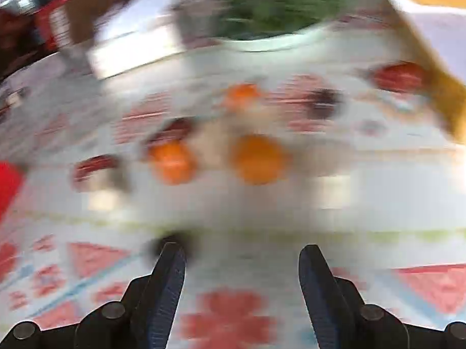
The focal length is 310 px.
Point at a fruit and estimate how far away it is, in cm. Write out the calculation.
Location: (259, 158)
Edges: (231, 159), (286, 159)
Span in the image = 286 − 231 = 55 px
Physical span ≈ 3.7 cm
Depth = focal length × physical span / span in the image = 310 × 3.7 / 55 = 20.9 cm
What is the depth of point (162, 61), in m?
0.435
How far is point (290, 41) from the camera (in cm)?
34.6
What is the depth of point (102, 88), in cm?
43.6
